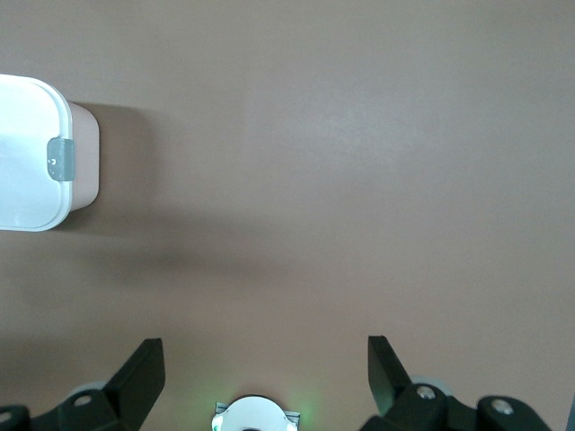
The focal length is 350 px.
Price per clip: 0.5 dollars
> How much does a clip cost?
A clip costs 0.5 dollars.
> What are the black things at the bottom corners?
They look like the fingers of a gripper.
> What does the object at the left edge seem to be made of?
It seems to be made of plastic.
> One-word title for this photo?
Container
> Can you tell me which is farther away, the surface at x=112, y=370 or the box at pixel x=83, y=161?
surface at x=112, y=370
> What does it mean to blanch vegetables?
Boil briefly, then chill in ice water
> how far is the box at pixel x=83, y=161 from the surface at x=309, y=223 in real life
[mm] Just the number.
424
